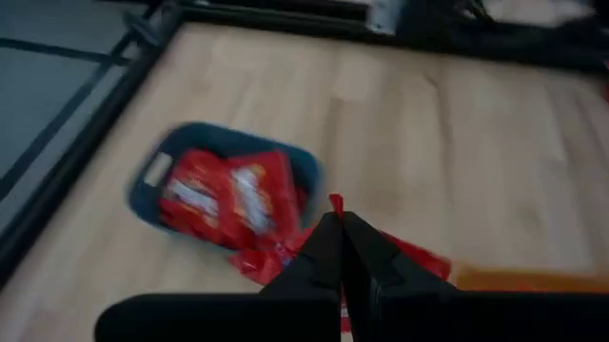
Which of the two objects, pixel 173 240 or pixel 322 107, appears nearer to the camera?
pixel 173 240

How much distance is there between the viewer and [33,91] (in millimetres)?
1556

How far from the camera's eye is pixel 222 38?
17.85 inches

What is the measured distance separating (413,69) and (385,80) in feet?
0.150

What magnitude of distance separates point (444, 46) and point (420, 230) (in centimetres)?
28.1

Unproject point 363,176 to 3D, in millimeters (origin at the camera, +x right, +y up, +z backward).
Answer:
(61, -3, -332)

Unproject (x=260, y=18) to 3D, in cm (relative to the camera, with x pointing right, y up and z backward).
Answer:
(-6.9, 23.1, -45.6)

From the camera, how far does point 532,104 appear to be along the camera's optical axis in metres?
0.386

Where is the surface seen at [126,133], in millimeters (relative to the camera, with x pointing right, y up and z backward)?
(-213, 48, -362)

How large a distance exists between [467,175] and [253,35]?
350mm

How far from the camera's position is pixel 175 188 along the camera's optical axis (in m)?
0.282

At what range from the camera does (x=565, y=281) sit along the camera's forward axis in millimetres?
269

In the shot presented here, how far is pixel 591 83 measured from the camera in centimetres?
40.7

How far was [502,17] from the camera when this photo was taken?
17.91 inches

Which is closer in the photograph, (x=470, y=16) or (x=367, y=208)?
(x=367, y=208)

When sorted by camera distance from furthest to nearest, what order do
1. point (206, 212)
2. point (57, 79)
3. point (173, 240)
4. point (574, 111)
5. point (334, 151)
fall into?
point (57, 79) > point (574, 111) > point (334, 151) > point (173, 240) > point (206, 212)

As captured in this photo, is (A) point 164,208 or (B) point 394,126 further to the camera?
(B) point 394,126

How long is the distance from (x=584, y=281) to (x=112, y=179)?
47.0 centimetres

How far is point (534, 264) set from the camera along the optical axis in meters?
0.283

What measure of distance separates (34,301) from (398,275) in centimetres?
33.8

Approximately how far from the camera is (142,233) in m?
0.298

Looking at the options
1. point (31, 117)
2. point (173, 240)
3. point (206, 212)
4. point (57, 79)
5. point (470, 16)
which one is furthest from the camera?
point (57, 79)

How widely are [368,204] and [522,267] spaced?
0.151 metres
